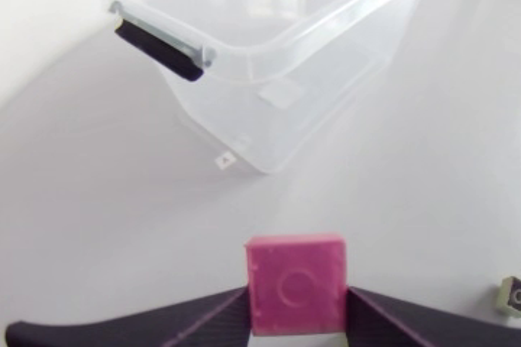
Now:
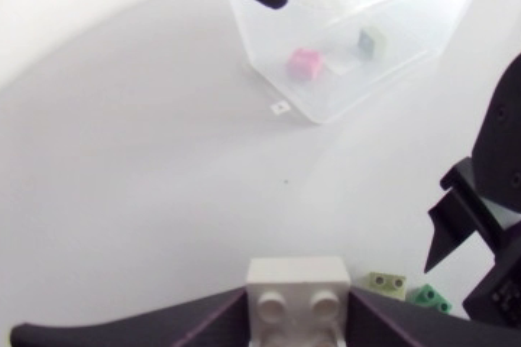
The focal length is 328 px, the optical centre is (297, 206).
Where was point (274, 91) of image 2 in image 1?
[216, 142]
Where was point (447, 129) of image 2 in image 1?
[407, 149]
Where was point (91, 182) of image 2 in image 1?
[53, 271]
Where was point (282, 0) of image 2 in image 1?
[198, 72]
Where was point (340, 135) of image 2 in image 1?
[294, 180]
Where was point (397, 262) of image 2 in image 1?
hidden
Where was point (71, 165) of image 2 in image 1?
[30, 254]
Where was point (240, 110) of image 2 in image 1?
[185, 169]
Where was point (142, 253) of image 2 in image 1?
hidden
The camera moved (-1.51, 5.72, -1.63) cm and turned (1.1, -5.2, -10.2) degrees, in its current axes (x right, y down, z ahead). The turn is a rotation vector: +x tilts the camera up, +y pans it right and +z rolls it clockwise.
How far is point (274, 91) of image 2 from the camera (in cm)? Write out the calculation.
Match in image 1: (216, 142)
Lens distortion: too large to triangulate
Depth by eye ≈ 35.7 cm
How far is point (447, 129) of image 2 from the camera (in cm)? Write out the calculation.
Match in image 1: (407, 149)
Lens distortion: too large to triangulate
Depth by eye ≈ 33.5 cm
